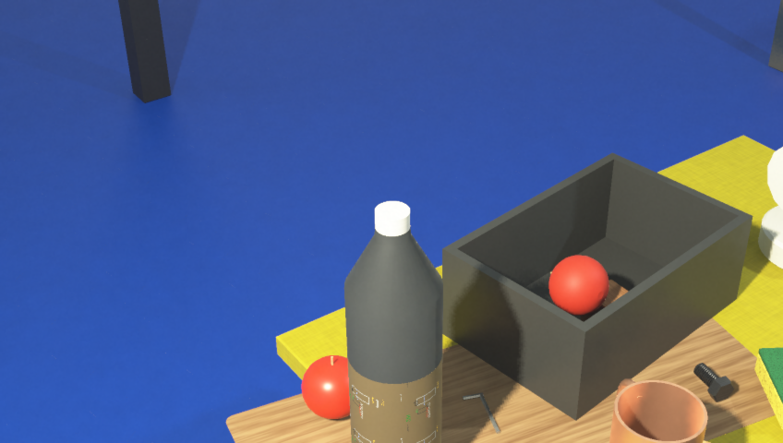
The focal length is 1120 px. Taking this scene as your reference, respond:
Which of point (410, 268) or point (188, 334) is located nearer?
point (410, 268)

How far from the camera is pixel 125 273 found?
2.584 meters

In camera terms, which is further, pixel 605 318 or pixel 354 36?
pixel 354 36

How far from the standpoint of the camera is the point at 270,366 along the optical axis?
230.6 centimetres

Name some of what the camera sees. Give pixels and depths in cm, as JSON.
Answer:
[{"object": "bolt", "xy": [714, 383], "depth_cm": 118.9}, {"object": "hex key", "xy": [486, 407], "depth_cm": 119.0}]

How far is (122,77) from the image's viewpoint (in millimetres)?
3432

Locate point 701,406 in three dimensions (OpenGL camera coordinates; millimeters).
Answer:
(288, -172, -1042)

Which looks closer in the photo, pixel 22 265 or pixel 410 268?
pixel 410 268

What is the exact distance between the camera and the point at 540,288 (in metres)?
1.363

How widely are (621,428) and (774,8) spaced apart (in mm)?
3105

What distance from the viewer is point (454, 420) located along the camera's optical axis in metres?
1.180

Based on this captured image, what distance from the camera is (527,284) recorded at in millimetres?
1366

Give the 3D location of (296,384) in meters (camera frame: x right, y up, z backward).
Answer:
(-0.191, -0.329, -2.260)

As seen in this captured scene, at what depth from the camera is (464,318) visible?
1253 millimetres

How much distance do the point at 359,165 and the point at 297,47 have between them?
2.536 ft

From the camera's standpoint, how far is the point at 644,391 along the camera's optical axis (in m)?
1.076

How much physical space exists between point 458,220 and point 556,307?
1.608 meters

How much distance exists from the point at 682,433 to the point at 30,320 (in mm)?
1729
